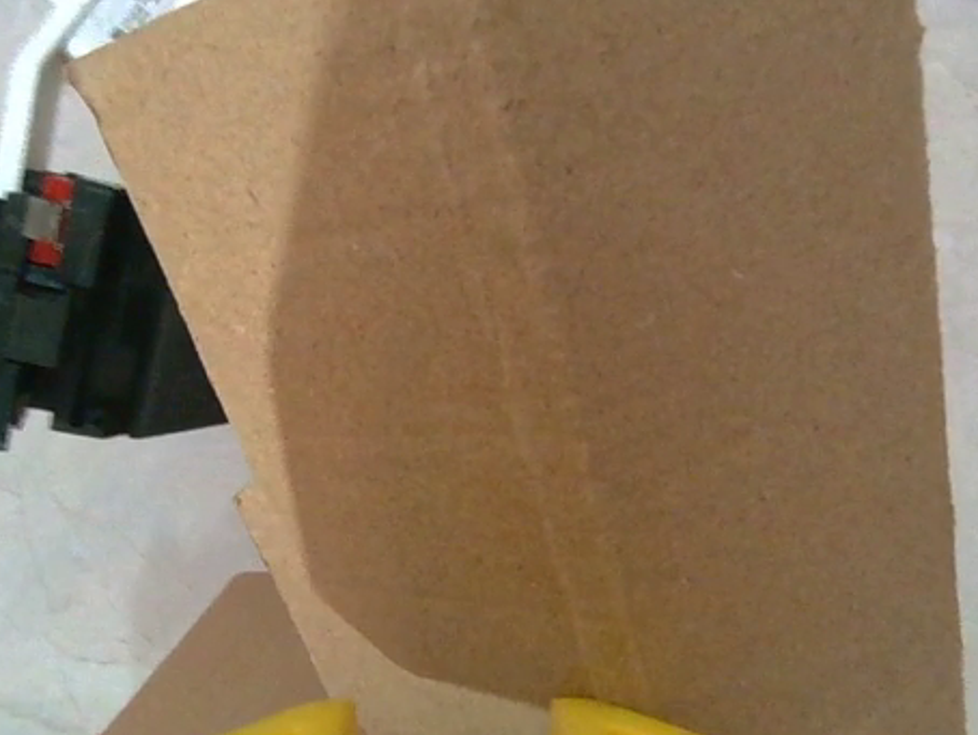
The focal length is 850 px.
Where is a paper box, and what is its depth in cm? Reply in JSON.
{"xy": [531, 201], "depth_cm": 6.8}
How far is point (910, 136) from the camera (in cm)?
7.9
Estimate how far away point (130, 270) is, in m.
0.221
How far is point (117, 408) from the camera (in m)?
0.232
